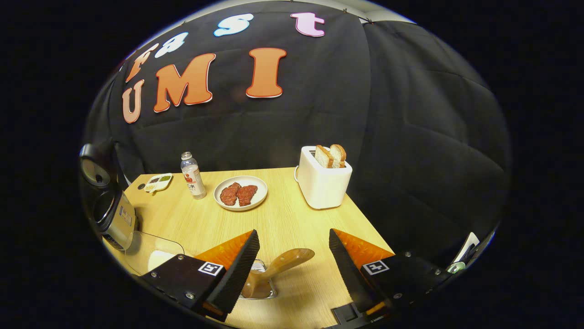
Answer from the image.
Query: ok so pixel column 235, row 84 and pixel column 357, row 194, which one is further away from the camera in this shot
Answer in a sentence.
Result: In this photo, of pixel column 235, row 84 and pixel column 357, row 194, the more distant one is pixel column 357, row 194.
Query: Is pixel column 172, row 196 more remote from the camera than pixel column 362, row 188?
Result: Nope
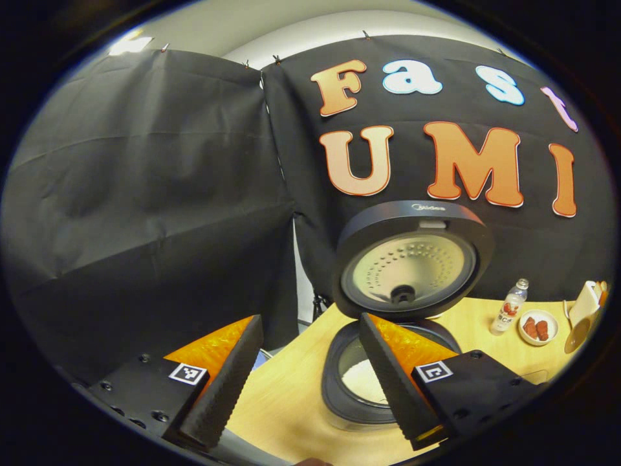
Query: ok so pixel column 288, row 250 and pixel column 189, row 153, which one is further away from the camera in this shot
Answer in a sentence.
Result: In this photo, of pixel column 288, row 250 and pixel column 189, row 153, the more distant one is pixel column 288, row 250.
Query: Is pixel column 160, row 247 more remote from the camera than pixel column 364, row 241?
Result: Yep
